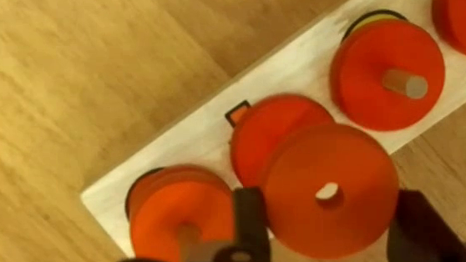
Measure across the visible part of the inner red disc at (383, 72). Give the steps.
True size ≈ 3.7 cm
Edges: (340, 45), (434, 104)
Apparent size = √((434 − 340)² + (104 − 45)²) = 111 px
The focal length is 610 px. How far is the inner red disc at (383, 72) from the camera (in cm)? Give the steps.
Distance from the camera = focal length × true size / apparent size = 610 × 3.7 / 111 = 20.3 cm
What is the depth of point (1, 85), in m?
0.206
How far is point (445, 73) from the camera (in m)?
0.195
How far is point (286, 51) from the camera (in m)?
0.202
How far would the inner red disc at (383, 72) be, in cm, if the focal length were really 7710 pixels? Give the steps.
Distance from the camera = focal length × true size / apparent size = 7710 × 3.7 / 111 = 257.0 cm
